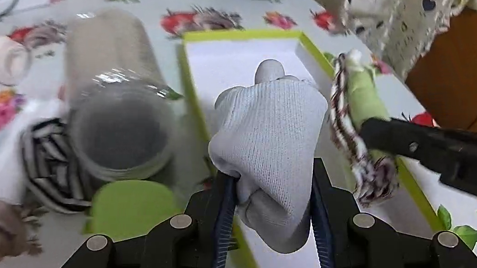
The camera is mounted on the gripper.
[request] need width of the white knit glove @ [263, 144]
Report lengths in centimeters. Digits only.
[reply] 3.9
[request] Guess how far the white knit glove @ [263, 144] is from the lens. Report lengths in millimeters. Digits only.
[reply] 98
